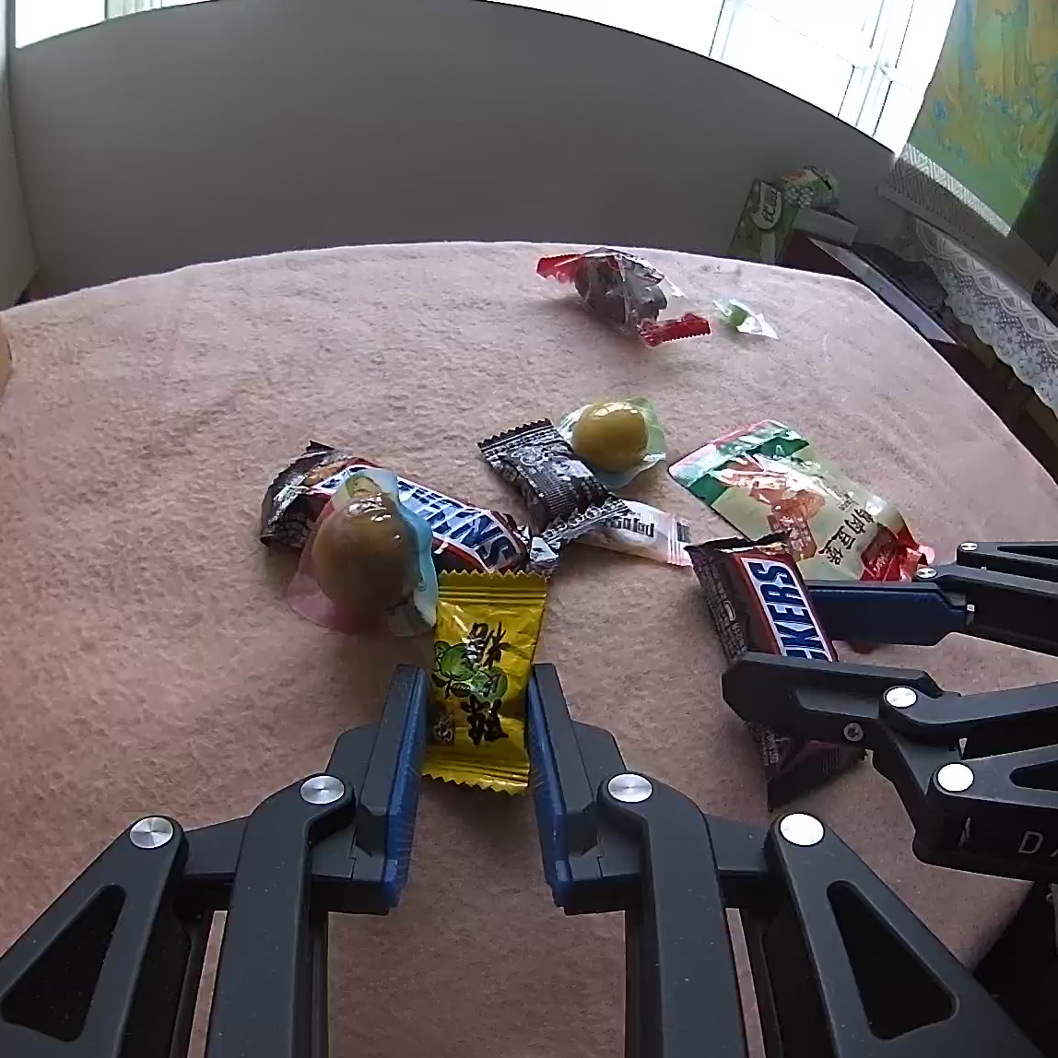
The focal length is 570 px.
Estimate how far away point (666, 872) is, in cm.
6.0
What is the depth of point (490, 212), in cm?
71.6
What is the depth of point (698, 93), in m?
0.621
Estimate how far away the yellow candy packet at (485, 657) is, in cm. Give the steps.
True size ≈ 4.8 cm
Edges: (475, 786), (493, 573)
Size in pixels = sqrt((493 - 475)^2 + (786 - 573)^2) = 214 px
Depth = focal length * true size / size in pixels = 570 * 4.8 / 214 = 12.8 cm
